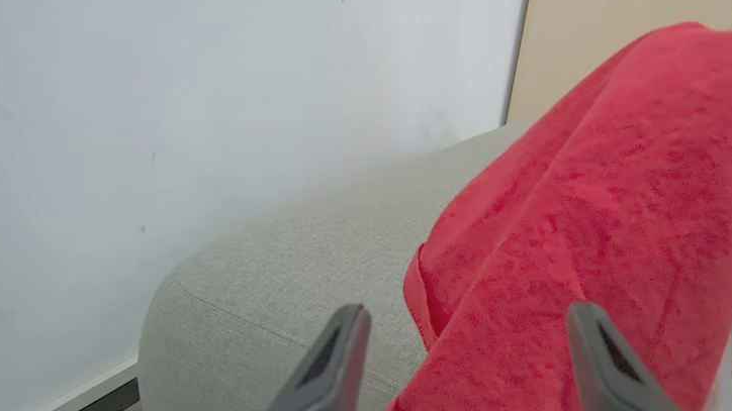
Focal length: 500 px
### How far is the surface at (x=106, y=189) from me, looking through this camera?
about 26.0 in

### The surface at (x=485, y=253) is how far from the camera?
about 8.2 in

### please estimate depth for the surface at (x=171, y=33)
about 26.9 in

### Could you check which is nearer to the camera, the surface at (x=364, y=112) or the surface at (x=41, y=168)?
the surface at (x=41, y=168)

